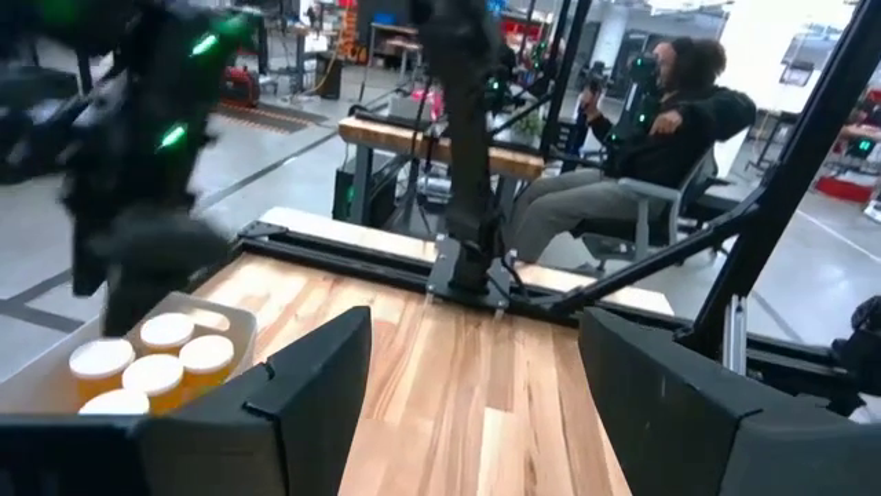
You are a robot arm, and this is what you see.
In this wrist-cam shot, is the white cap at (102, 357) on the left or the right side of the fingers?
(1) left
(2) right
1

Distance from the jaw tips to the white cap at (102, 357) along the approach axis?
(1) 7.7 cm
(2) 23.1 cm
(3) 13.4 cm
2

